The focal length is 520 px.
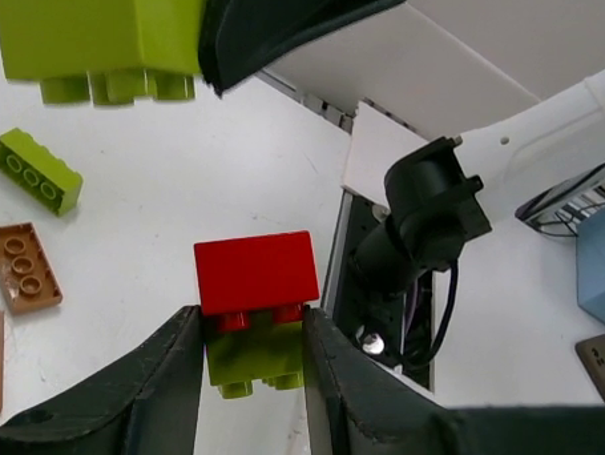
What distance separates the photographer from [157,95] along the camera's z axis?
0.107 meters

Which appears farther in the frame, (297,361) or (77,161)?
(77,161)

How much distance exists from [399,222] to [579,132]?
0.471 feet

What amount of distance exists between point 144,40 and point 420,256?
0.371m

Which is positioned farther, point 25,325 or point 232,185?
point 232,185

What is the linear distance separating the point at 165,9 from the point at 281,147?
1.594 ft

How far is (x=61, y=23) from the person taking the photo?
95 mm

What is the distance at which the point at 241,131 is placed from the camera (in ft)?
1.848

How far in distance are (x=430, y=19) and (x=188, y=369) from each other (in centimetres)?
63.7

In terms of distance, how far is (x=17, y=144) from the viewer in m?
0.367

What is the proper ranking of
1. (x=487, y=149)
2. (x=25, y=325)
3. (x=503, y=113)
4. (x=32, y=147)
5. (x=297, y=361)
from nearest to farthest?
(x=297, y=361) < (x=25, y=325) < (x=32, y=147) < (x=487, y=149) < (x=503, y=113)

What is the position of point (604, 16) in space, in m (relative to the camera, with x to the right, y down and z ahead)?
(0.354, -0.247, 0.648)

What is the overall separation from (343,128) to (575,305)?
0.389m

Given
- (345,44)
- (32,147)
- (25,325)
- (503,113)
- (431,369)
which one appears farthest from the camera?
(503,113)

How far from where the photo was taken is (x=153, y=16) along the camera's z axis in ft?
0.315

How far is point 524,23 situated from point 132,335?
1.920ft

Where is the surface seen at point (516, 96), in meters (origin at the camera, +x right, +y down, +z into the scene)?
(0.283, -0.173, 0.719)

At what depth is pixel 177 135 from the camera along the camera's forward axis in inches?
19.95

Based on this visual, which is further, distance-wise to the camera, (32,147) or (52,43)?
(32,147)

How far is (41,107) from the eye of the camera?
44.0cm

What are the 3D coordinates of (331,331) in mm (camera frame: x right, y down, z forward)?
(7, 24, 118)

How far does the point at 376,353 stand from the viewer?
18.19 inches

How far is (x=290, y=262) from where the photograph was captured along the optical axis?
14.0 cm
